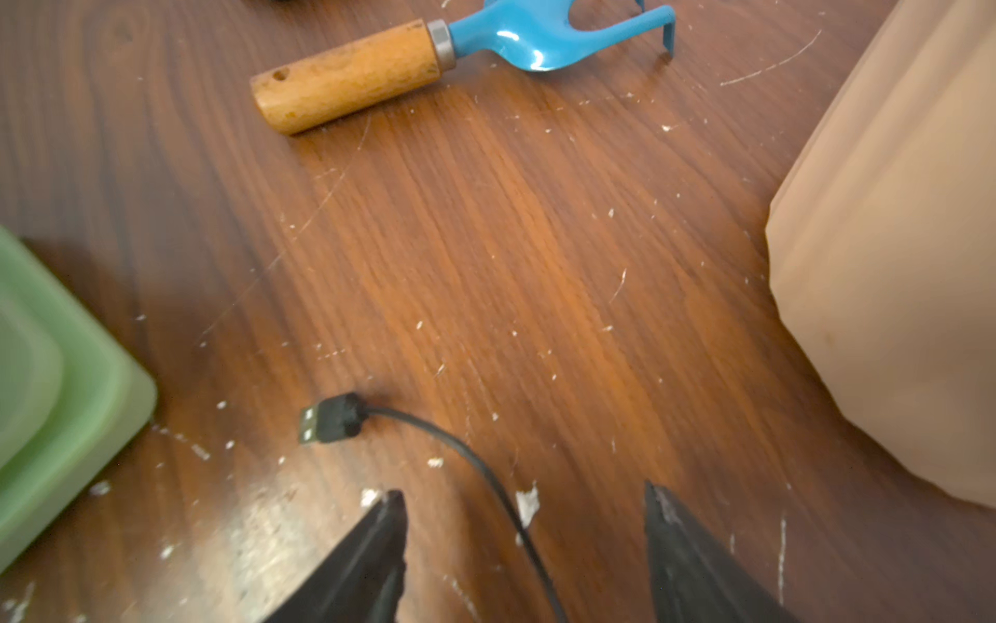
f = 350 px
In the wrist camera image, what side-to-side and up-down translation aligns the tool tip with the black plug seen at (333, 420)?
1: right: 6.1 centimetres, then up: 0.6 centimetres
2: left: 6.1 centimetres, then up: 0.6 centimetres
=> 2
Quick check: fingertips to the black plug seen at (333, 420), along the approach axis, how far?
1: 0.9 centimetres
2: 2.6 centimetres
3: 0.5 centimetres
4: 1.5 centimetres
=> 2
